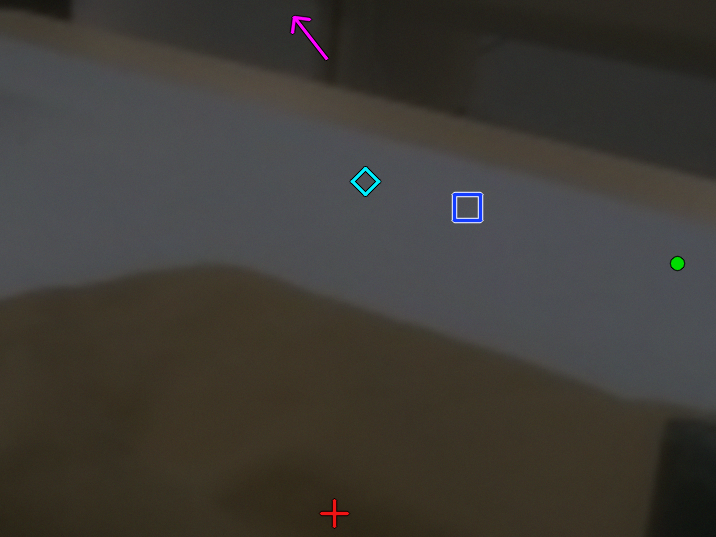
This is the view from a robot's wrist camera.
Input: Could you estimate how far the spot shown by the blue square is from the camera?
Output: Around 47.0 centimetres.
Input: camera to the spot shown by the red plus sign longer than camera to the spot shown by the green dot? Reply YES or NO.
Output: NO.
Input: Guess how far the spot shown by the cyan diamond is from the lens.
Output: Around 48.2 centimetres.
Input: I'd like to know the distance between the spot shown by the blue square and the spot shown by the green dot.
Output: Around 8.1 centimetres.
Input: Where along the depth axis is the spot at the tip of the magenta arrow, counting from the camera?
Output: Around 201.7 centimetres.
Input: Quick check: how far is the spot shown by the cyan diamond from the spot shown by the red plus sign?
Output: Around 27.6 centimetres.
